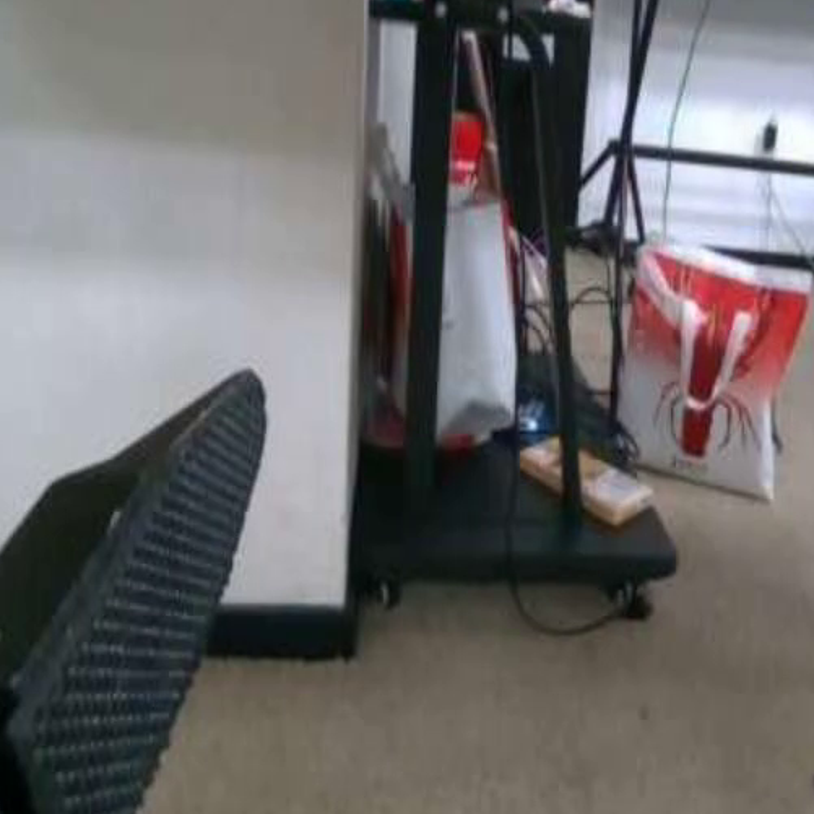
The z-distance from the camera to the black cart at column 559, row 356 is 999 millimetres.
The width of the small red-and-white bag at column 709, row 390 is 266 millimetres.
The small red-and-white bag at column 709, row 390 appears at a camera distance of 1327 millimetres.
